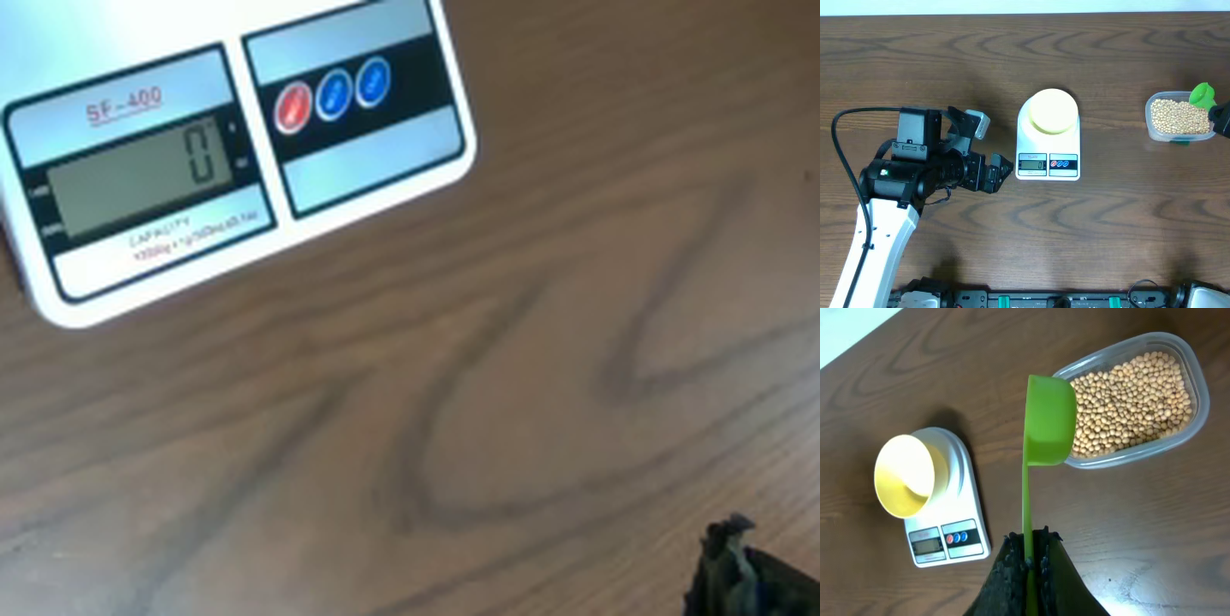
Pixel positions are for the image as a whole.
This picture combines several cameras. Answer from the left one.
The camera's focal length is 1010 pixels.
Depth difference? the spot at x=385, y=472 vs. the grey display seen at x=134, y=175.
6.0 cm, approximately.
i need the depth for the spot at x=437, y=26
Somewhere near 31.9 cm.
Guess how far the spot at x=635, y=274 is from the lens.
38.7 cm from the camera.
Give me the depth of the spot at x=425, y=428.
Somewhere near 33.3 cm.
From the camera's point of view, is the spot at x=580, y=527 more than 80 cm away? Answer yes or no.
no
how far the grey display seen at x=134, y=175 from the spot at x=595, y=400
I'd say 18.7 cm.
What's the depth of the spot at x=601, y=236 in this frame?
Around 37.8 cm.
